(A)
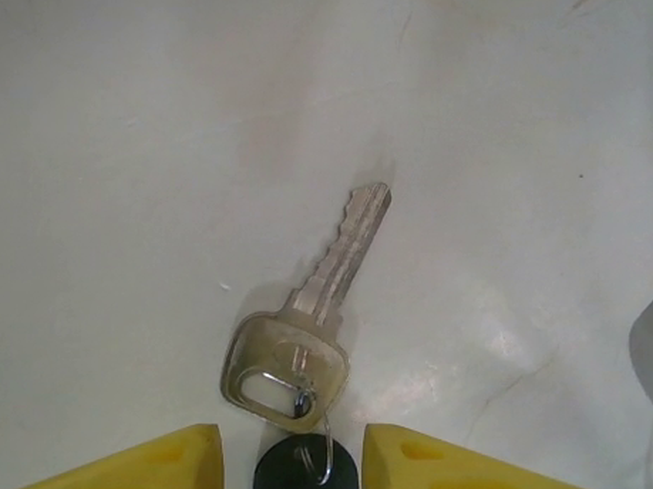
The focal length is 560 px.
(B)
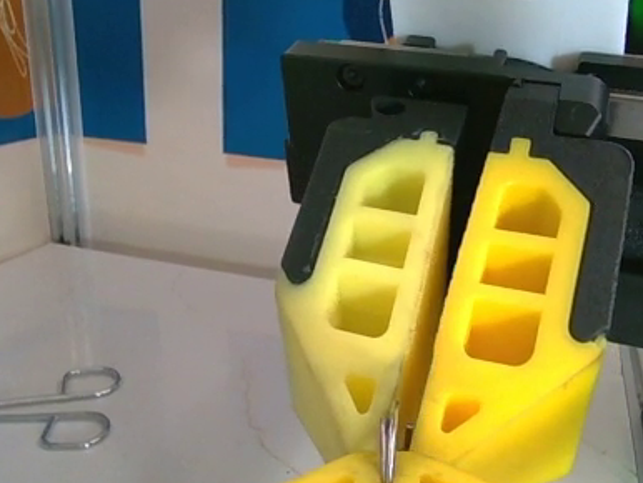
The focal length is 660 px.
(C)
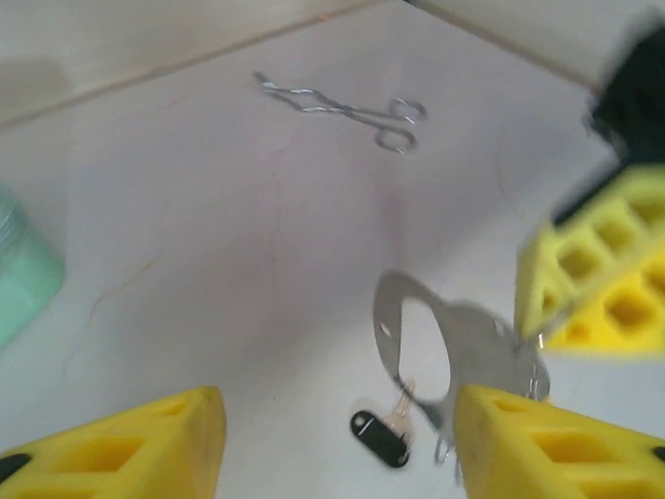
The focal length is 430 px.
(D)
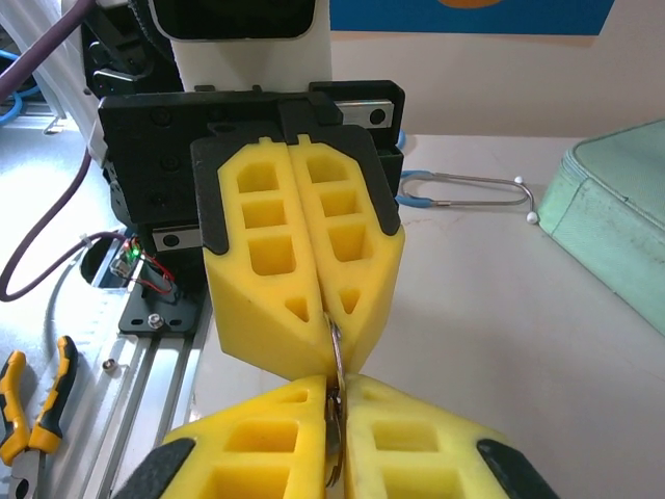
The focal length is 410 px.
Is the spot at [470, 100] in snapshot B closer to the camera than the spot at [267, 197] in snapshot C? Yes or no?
Yes
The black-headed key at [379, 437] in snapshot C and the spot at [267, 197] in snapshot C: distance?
About 26.0 cm
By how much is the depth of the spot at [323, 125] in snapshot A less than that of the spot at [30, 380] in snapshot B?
44.9 cm
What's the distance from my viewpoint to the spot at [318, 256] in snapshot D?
About 9.7 cm
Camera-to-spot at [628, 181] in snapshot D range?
About 39.5 cm
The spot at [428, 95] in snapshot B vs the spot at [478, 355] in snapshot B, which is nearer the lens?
The spot at [478, 355] in snapshot B
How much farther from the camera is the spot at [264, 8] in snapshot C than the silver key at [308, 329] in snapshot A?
55.8 cm
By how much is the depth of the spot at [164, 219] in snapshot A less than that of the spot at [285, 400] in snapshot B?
43.4 cm
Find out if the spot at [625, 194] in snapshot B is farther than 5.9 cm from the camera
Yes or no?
Yes
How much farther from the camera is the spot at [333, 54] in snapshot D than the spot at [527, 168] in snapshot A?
44.9 cm
